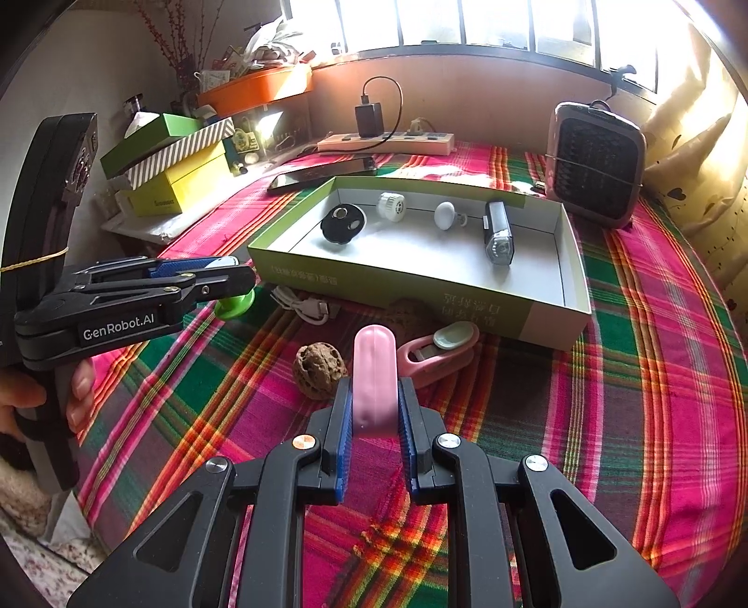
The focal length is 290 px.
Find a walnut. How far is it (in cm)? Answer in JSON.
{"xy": [318, 364], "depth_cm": 14.3}
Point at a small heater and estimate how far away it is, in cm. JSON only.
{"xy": [585, 182], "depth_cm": 22.5}
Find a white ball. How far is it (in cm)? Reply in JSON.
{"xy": [445, 212], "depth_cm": 23.9}
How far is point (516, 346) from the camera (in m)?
0.163
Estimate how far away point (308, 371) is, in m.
0.143
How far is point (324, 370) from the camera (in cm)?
14.1
